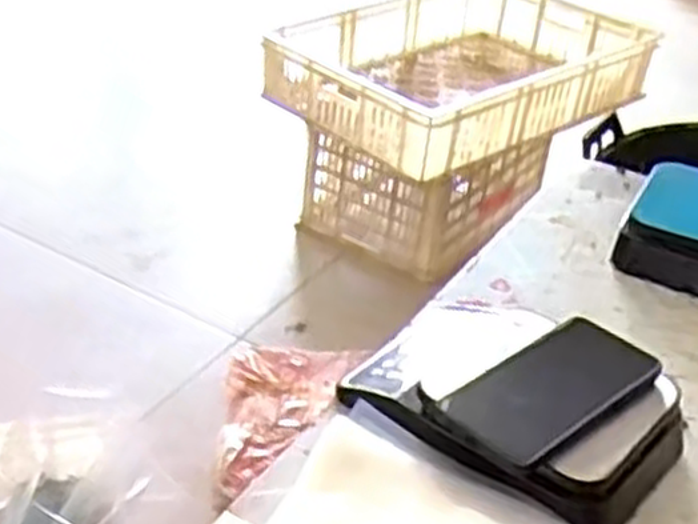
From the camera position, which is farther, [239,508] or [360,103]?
[360,103]

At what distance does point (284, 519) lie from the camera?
0.62 metres

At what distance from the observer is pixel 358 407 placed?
2.261ft

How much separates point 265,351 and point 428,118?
0.45m

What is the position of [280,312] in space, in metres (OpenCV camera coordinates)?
(-0.108, 0.080, 1.544)

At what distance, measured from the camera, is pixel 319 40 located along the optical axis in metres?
1.75

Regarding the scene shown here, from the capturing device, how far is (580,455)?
65.9 centimetres

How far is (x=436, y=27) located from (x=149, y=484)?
1.41m

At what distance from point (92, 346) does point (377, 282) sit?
47.5 cm

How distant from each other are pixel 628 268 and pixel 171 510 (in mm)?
490

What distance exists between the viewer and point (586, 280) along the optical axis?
3.012 feet

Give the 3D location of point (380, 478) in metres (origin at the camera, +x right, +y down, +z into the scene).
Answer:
(0.021, 0.143, 0.651)

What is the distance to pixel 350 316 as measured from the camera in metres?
1.56

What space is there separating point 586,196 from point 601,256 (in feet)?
0.42

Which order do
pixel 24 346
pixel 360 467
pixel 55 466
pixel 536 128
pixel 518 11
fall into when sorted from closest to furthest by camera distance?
pixel 360 467 < pixel 55 466 < pixel 24 346 < pixel 536 128 < pixel 518 11

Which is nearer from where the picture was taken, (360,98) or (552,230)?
(552,230)

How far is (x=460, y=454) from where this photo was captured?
0.68m

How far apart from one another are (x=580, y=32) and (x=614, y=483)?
1346mm

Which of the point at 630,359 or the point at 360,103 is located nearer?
the point at 630,359

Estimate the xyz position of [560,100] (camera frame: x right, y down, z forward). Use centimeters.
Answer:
(34.3, -26.3, 163.1)

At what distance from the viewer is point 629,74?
1726 mm

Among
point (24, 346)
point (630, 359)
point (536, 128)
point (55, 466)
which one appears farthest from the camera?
point (536, 128)

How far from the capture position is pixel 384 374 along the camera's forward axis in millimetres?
756
